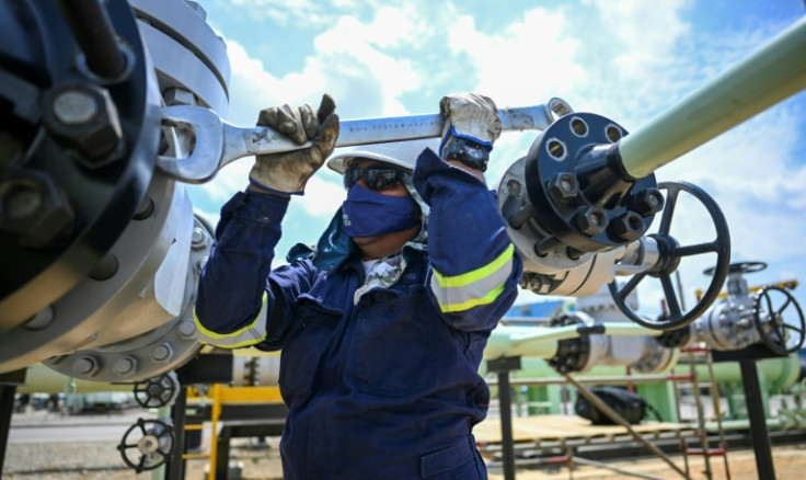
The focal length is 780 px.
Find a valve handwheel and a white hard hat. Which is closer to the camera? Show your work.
Valve handwheel: pixel (674, 262), depth ~ 201.8 cm
White hard hat: pixel (382, 153), depth ~ 176.1 cm
Compare the depths: 176.1 < 201.8
Closer to the camera: white hard hat
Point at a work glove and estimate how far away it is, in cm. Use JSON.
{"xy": [299, 133], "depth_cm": 136.1}
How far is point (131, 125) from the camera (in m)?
1.014
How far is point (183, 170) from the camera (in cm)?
121.7
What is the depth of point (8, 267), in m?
0.985
